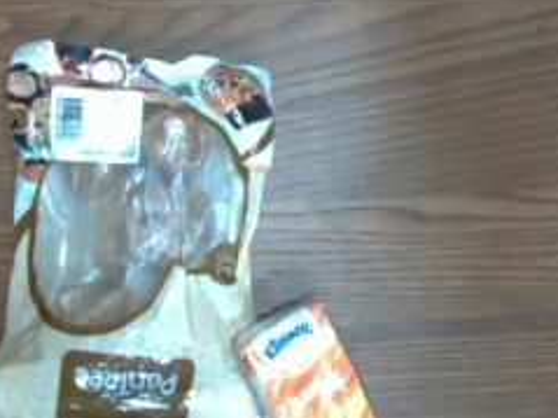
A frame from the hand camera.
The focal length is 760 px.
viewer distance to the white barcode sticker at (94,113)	410mm
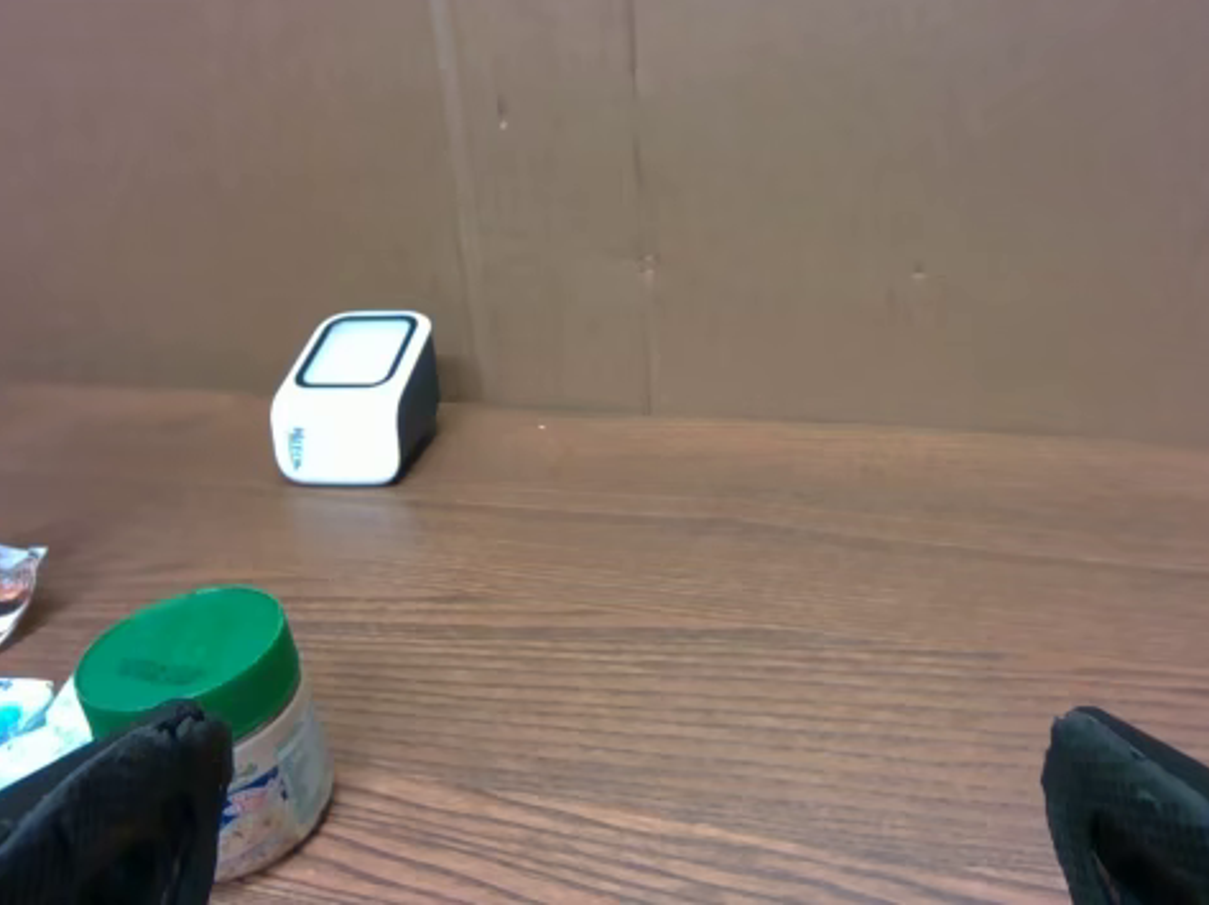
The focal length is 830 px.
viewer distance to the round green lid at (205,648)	277mm
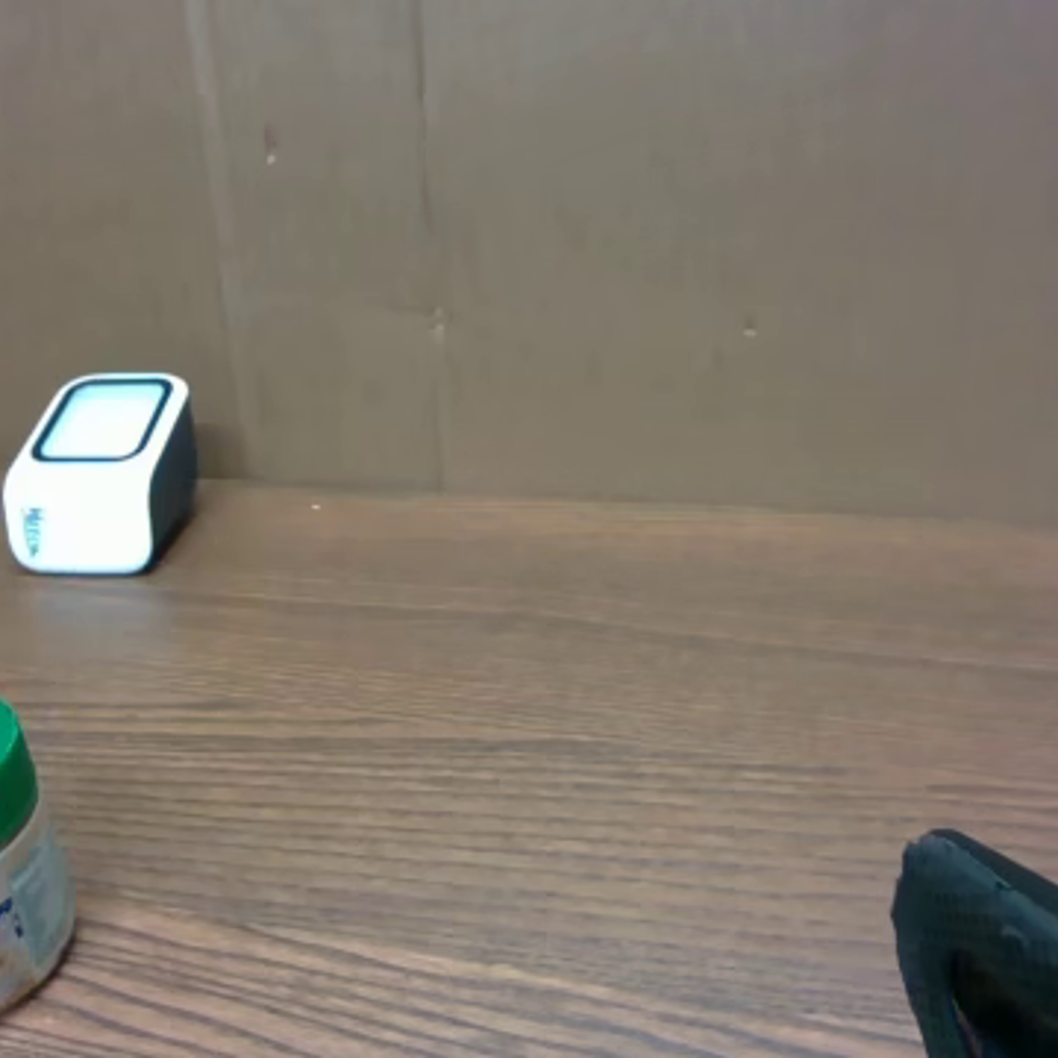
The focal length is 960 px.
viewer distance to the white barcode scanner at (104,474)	546mm
